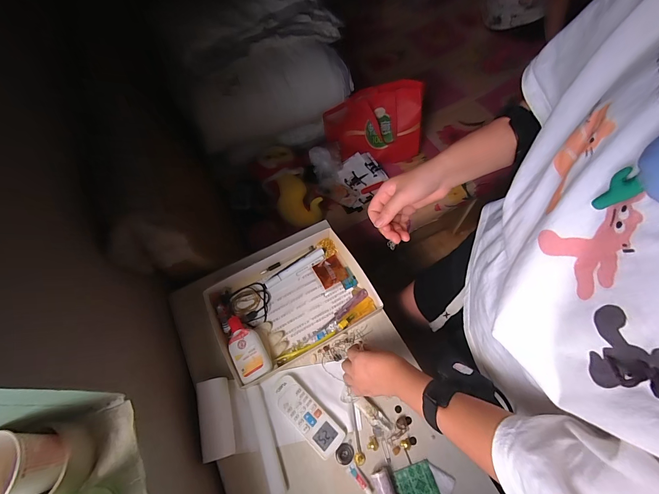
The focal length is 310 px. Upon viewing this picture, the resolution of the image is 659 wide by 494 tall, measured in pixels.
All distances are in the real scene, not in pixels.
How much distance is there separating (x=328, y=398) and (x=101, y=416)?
1.109 feet

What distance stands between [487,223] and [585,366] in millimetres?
315

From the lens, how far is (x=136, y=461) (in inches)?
14.58

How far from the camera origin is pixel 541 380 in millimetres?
288

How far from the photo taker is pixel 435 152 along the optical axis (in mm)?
1210

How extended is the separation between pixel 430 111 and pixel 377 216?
1.081 m

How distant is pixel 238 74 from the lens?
0.921m

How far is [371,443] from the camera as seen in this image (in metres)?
0.529

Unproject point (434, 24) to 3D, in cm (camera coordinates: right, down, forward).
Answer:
(52.4, -111.5, 154.0)

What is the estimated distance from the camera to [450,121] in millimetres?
1257

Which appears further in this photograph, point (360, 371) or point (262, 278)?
point (262, 278)

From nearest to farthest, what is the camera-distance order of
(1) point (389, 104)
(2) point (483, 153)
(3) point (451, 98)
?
(2) point (483, 153) → (1) point (389, 104) → (3) point (451, 98)

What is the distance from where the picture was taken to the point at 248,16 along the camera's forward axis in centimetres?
87.1

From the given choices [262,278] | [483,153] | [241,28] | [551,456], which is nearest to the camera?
[551,456]

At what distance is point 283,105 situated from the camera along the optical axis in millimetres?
1022

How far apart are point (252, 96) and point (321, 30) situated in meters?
0.300

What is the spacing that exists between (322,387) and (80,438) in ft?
1.143

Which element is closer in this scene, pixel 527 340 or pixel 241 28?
pixel 527 340

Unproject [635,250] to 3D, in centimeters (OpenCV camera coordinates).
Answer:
(19.1, 0.2, 19.2)

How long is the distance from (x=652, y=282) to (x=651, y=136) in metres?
0.091

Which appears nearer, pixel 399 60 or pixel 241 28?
pixel 241 28

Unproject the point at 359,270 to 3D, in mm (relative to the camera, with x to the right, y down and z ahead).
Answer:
(63, 49, 652)

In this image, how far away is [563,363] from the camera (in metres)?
0.266
